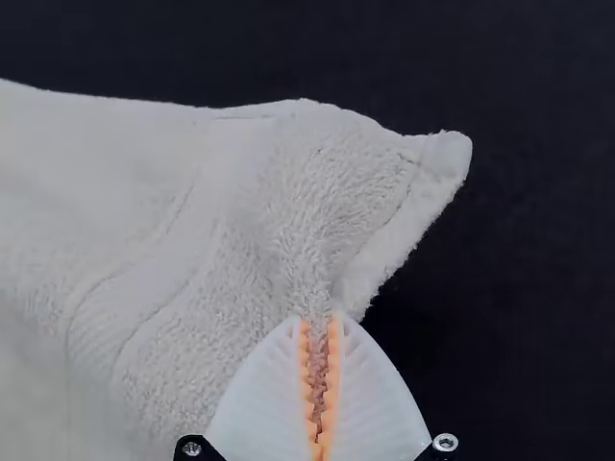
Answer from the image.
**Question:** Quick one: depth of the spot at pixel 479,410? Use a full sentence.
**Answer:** Measured from the camera, the spot at pixel 479,410 is 15.7cm away.

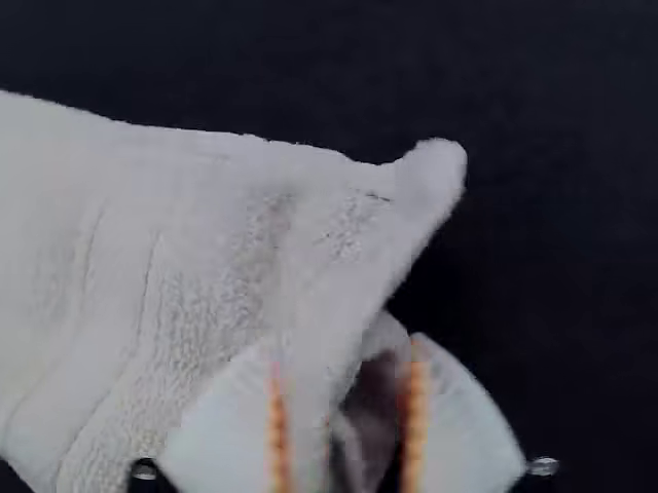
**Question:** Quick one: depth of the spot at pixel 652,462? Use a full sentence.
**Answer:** Measured from the camera, the spot at pixel 652,462 is 10.2cm away.

